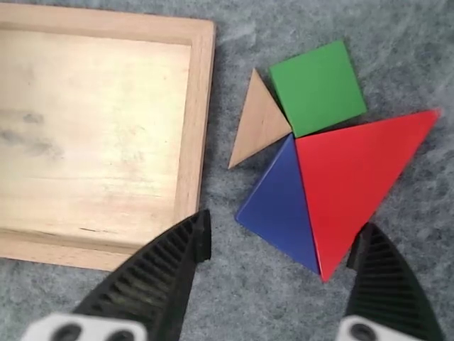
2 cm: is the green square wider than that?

yes

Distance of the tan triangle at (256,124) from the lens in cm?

15.1 cm

